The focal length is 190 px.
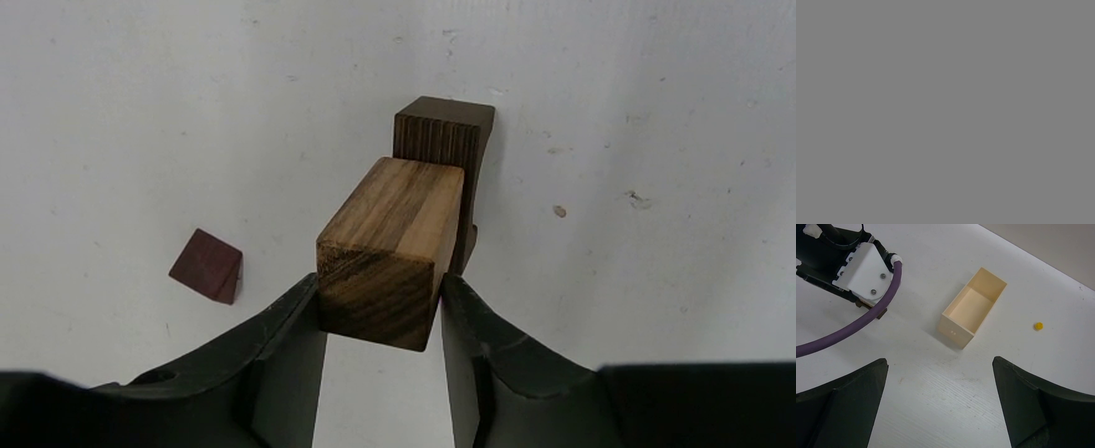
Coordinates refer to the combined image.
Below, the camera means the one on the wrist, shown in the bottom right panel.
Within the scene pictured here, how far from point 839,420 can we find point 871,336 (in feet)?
1.02

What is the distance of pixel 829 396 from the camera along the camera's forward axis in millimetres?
77

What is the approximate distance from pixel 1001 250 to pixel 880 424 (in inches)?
21.99

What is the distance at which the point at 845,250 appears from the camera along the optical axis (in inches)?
8.33

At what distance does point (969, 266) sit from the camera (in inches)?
19.91

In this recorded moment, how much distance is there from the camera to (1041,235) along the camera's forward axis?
526mm

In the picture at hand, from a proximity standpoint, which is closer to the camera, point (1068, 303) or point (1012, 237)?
point (1068, 303)

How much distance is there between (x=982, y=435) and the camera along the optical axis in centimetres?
34.1

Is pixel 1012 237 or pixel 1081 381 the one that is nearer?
pixel 1081 381

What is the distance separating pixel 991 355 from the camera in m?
0.41

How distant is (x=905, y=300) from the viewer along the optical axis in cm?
42.2

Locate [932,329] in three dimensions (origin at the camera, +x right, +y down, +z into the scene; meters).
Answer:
(-0.030, -0.016, 0.406)

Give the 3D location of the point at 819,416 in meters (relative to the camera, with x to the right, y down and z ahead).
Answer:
(-0.049, 0.031, 0.070)

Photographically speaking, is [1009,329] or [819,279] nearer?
[819,279]

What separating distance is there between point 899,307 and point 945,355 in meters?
0.15

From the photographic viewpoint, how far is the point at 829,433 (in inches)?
3.00

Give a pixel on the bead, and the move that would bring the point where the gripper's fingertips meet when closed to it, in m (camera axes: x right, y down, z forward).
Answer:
(1038, 325), offset (0.236, -0.048, 0.310)

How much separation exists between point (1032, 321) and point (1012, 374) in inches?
16.49
